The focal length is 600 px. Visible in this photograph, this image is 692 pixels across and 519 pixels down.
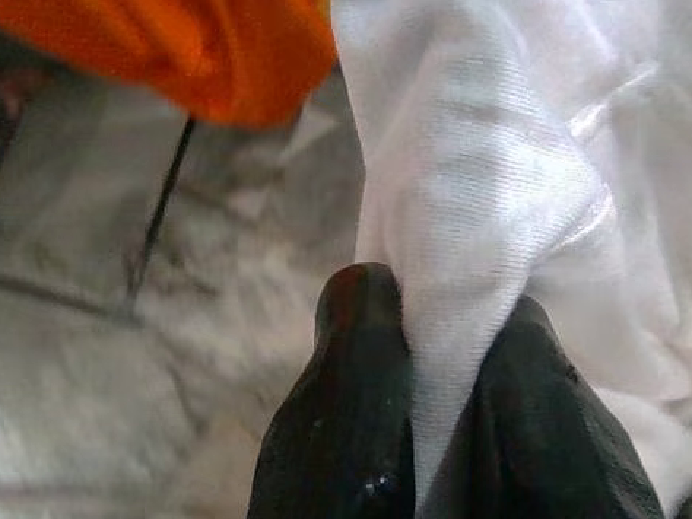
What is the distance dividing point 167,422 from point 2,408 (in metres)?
0.417

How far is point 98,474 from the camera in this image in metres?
1.000

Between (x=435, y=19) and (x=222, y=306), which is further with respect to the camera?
(x=222, y=306)

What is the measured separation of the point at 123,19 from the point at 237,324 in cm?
49.1

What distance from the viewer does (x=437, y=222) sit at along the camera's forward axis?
0.073 metres

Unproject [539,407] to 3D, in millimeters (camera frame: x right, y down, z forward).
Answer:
(20, 15, 60)

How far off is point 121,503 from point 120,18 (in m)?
0.720

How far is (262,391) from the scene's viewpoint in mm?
918

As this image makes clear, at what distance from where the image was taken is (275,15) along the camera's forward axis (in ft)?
2.362

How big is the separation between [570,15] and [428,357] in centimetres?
7.6

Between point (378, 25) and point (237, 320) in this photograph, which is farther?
point (237, 320)

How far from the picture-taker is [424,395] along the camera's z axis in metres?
0.067

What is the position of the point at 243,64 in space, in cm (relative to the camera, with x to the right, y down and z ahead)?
(-13.2, -25.1, 77.2)

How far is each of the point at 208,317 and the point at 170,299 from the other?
101 mm

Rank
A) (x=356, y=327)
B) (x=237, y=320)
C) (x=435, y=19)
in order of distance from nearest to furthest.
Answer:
(x=356, y=327) → (x=435, y=19) → (x=237, y=320)

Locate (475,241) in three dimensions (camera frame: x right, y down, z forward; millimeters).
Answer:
(16, -2, 71)

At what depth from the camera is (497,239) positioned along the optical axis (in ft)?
0.234

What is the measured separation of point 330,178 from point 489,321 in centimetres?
95.9

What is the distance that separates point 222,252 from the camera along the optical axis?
1.063 meters

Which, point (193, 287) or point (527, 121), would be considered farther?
point (193, 287)

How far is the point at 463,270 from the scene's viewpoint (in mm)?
70

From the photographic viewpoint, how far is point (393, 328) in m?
0.068

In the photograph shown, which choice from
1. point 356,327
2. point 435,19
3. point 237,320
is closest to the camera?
point 356,327
